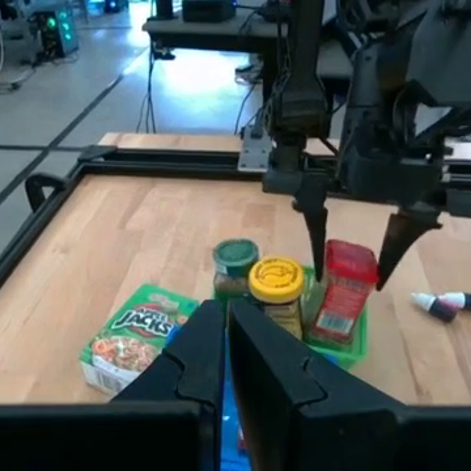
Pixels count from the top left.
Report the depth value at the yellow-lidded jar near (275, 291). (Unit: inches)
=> 14.3 inches
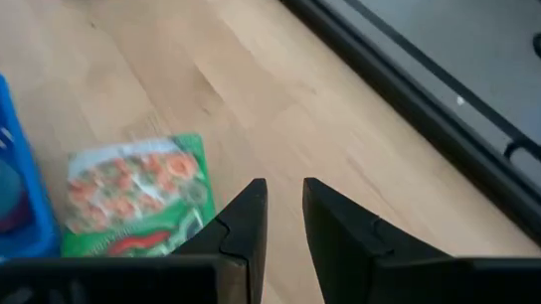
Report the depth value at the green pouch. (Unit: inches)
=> 6.3 inches
